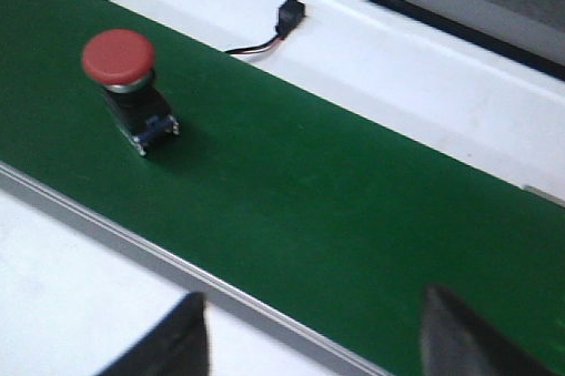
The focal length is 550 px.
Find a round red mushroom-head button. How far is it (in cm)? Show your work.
Position in the image: (119, 56)
Endpoints: (82, 57), (153, 57)
Apparent size = 153 - 82 = 71 px
Real size ≈ 3.8 cm
Distance = focal length · real size / apparent size = 550 · 3.8 / 71 = 29.4 cm
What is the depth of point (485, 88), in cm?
48.9
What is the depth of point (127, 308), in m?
0.379
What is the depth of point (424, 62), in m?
0.500
